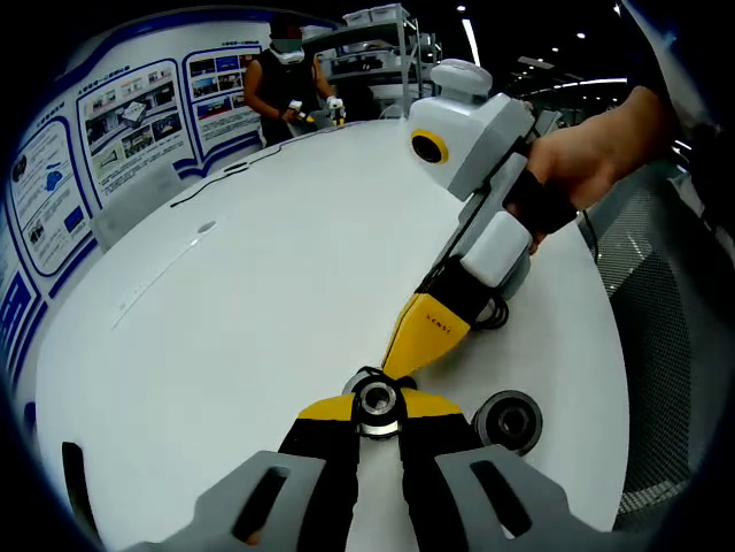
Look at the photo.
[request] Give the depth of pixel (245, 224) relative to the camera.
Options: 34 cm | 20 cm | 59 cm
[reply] 34 cm
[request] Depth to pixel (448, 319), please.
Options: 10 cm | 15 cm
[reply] 10 cm
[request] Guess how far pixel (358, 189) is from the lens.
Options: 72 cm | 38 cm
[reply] 38 cm
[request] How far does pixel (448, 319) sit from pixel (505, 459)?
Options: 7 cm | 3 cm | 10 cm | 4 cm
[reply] 7 cm
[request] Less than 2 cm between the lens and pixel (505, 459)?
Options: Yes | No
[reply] No
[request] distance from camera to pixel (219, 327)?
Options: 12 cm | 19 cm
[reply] 19 cm
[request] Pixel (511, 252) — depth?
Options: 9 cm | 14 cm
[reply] 9 cm
